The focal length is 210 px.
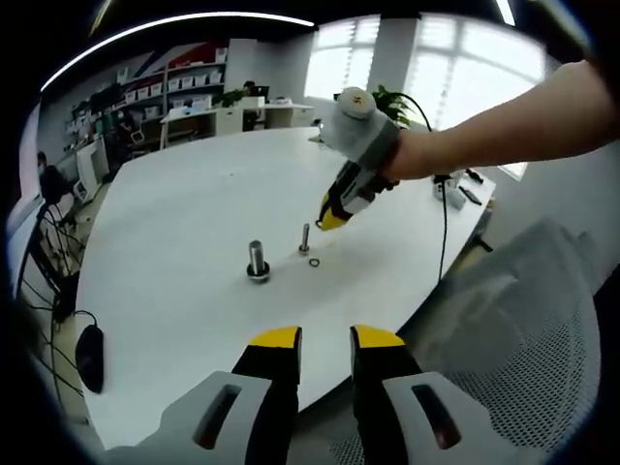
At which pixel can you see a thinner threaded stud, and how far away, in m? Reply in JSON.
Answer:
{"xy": [304, 238], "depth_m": 0.341}

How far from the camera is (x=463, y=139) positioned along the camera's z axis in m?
0.166

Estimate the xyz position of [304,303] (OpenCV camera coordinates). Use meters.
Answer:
(-0.026, 0.095, 0.282)

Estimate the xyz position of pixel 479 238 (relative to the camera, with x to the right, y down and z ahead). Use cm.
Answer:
(187.1, 2.3, 194.1)

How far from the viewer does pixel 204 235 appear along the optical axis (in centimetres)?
35.3

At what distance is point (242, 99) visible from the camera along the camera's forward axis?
7.989 feet

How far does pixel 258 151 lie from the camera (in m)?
0.756

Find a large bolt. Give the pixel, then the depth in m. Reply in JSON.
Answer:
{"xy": [258, 261], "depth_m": 0.275}

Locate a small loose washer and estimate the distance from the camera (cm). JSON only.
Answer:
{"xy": [314, 262], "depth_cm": 34.8}

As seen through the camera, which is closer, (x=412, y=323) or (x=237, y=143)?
(x=412, y=323)

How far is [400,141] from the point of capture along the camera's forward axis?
207 mm

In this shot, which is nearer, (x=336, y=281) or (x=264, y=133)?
(x=336, y=281)

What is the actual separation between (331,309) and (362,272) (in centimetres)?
9.4

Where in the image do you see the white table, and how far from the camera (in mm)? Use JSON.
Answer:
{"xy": [175, 281], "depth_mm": 264}

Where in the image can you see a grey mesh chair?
(523, 329)

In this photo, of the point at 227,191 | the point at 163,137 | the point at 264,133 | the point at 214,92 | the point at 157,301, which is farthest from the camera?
the point at 214,92

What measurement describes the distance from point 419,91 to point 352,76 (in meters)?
1.312

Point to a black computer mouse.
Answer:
[89, 356]

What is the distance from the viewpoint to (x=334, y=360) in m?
0.222

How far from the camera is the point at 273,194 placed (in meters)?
0.502

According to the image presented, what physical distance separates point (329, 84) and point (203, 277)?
3.953 metres

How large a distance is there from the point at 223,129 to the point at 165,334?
293.7 centimetres

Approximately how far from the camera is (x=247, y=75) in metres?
3.629
